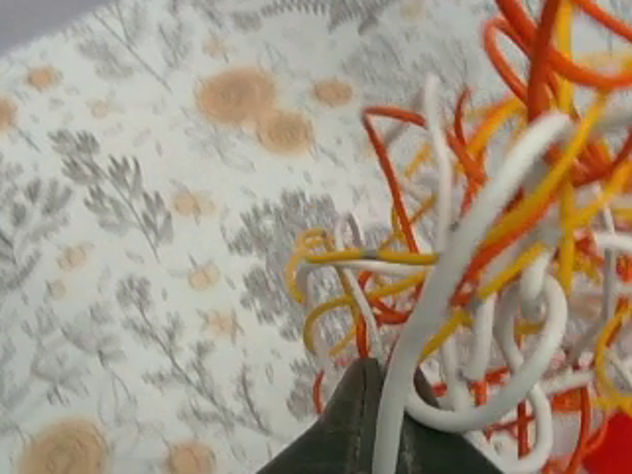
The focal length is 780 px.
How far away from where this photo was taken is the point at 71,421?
35.1 centimetres

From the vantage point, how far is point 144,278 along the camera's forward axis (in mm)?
390

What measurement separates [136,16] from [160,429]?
274 mm

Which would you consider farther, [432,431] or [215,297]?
[215,297]

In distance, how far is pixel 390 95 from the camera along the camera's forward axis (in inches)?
17.39

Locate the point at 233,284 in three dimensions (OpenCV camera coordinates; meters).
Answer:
(-0.039, 0.023, 0.383)

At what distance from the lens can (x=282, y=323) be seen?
1.203 feet

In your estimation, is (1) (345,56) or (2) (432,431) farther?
(1) (345,56)

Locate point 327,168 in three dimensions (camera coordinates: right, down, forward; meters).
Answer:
(0.007, -0.036, 0.417)

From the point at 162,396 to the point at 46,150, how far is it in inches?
6.69

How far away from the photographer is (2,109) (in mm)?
466

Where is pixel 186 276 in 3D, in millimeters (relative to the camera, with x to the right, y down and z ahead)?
(-63, 20, 388)

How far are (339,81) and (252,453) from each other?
0.22 meters

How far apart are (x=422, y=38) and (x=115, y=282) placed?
0.23m

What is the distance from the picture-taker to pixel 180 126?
1.458 feet

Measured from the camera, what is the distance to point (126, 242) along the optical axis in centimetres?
40.3

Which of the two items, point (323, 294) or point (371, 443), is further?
point (323, 294)

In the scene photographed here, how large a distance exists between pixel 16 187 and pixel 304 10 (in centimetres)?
19.9

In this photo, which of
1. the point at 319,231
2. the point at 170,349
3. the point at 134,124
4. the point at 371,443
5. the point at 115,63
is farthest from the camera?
the point at 115,63

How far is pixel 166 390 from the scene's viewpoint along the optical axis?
0.35 metres

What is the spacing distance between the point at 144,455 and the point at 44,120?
0.704ft

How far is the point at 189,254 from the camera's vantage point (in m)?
0.40

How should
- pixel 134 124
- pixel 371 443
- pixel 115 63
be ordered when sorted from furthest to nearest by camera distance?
pixel 115 63
pixel 134 124
pixel 371 443
